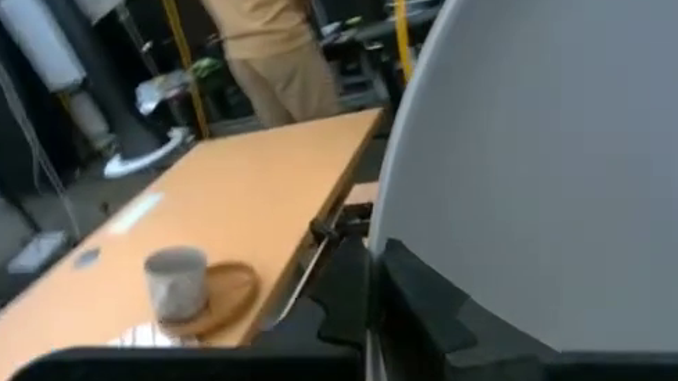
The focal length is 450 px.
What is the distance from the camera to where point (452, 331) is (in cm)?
6.4

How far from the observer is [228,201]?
1.179 metres

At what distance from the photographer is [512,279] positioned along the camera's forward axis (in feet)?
0.445

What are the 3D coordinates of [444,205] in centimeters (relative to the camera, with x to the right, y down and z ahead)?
(2.9, 0.4, 12.4)

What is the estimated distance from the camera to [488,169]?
0.424 ft

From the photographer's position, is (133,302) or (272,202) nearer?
(133,302)

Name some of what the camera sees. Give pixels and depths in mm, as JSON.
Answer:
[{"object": "person", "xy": [262, 15], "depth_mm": 1613}]

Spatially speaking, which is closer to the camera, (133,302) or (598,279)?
(598,279)

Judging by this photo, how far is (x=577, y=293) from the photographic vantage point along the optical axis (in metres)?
0.143

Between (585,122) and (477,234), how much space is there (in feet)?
0.152

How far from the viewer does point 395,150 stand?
0.106 m

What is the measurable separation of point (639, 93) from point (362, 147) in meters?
1.093

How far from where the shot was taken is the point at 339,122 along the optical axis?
1427 mm

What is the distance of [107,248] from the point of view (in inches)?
46.04

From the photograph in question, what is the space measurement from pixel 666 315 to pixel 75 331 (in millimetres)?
993

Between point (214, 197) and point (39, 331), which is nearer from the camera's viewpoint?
point (39, 331)

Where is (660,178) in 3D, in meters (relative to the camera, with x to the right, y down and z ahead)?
(0.100, -0.004, 0.142)

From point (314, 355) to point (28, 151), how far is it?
139.95 inches
